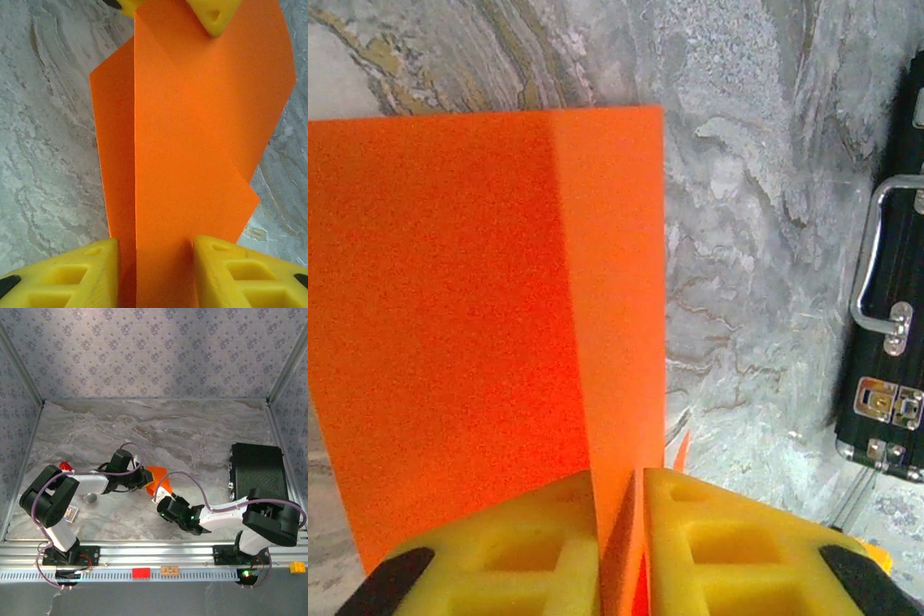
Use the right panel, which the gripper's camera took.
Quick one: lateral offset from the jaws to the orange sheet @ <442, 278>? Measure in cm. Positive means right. -3.3
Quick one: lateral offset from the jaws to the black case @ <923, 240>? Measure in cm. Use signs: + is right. 19.6
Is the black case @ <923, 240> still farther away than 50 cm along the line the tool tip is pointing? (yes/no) No.
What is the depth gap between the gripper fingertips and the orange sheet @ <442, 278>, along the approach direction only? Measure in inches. 0.6
